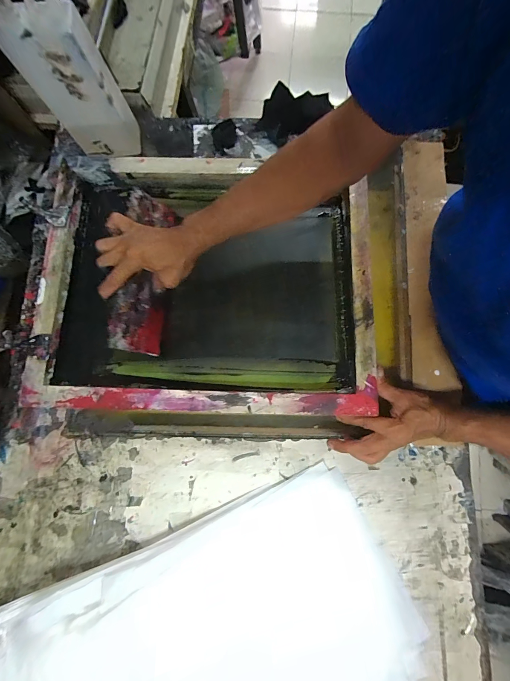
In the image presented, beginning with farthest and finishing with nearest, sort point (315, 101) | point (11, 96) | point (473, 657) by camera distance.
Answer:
point (11, 96) → point (315, 101) → point (473, 657)

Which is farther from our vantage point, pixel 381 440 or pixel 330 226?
pixel 330 226

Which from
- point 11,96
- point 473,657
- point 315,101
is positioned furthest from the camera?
point 11,96

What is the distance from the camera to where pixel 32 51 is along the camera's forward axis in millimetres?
405

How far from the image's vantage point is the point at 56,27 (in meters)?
0.39

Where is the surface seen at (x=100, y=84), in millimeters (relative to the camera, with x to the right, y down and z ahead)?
(-209, -357, 447)

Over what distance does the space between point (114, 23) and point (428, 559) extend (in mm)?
1070

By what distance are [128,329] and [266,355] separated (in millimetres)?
201

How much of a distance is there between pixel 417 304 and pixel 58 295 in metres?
0.56

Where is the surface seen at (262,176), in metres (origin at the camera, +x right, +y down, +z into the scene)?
(0.014, -0.206, 0.382)

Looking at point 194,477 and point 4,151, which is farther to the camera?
point 4,151

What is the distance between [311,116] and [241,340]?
409mm

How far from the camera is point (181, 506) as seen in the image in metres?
0.47

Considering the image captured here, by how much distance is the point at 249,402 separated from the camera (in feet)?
1.43

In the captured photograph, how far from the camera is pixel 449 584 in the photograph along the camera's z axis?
413mm

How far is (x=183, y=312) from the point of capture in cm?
51.6

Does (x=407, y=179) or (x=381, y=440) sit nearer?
(x=381, y=440)

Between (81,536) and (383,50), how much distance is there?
667 mm

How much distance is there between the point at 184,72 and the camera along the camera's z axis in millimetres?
705

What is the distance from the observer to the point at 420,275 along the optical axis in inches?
18.90

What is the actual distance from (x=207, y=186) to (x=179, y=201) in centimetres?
5.6

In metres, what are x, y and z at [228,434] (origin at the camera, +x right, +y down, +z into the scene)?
(-0.035, 0.143, 0.482)

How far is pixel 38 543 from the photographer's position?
476 millimetres
